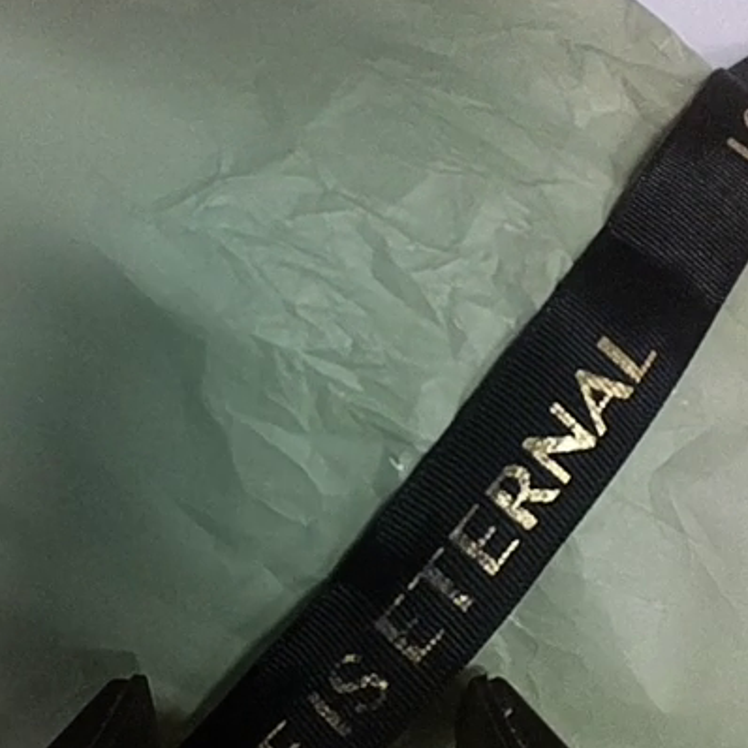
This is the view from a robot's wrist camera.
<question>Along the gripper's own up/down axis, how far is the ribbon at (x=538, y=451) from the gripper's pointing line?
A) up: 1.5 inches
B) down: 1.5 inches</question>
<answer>A</answer>
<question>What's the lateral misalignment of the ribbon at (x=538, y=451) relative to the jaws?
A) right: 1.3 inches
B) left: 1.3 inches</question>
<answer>A</answer>
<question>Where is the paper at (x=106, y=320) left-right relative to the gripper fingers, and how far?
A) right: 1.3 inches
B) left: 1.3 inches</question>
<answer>B</answer>
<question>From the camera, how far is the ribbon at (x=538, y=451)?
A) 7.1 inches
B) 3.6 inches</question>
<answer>B</answer>
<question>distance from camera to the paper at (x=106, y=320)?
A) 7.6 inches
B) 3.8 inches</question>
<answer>B</answer>
